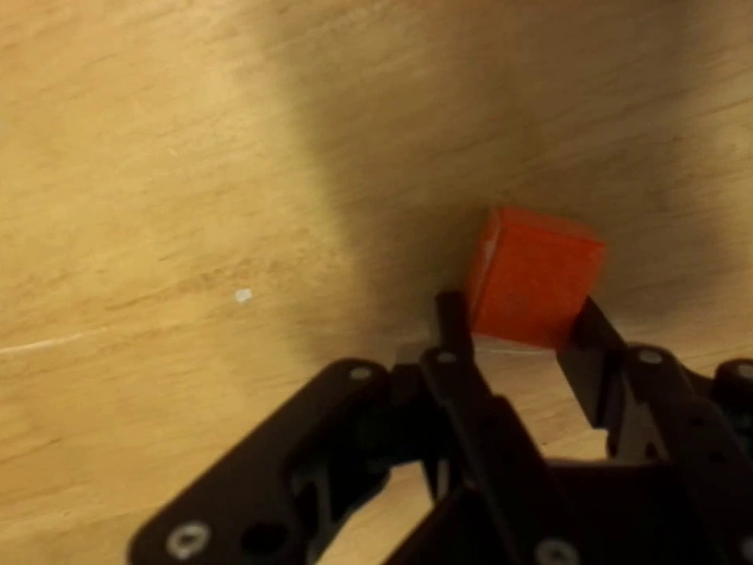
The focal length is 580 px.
For the red block, the width is 0.03 metres.
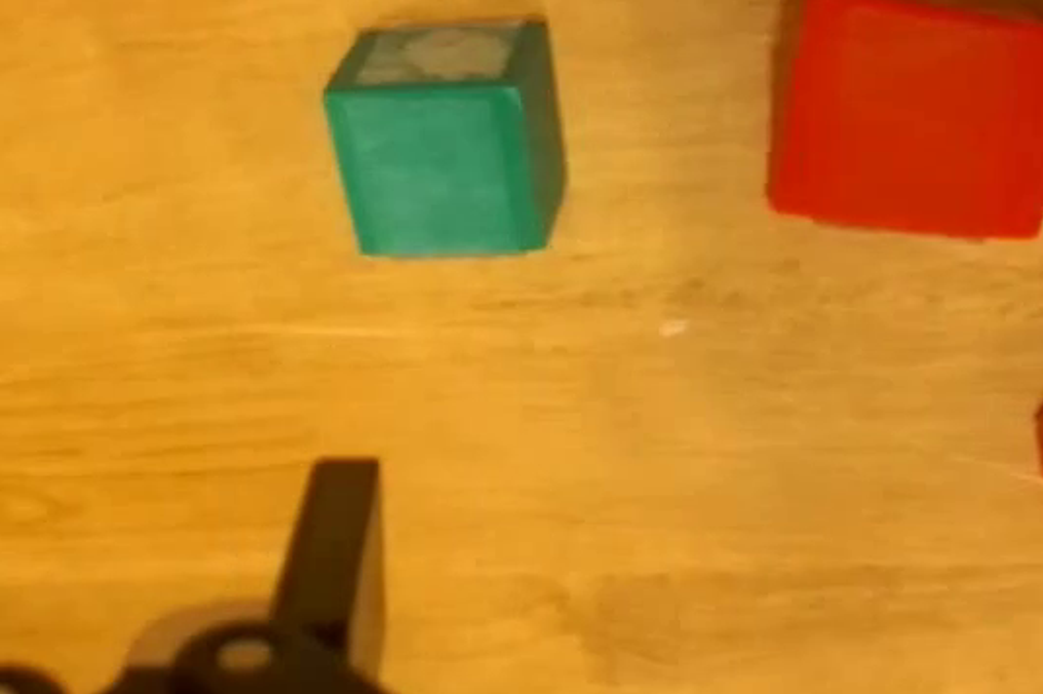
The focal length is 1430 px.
For the small green cube-like block near [445, 119], the width is 0.04 metres.
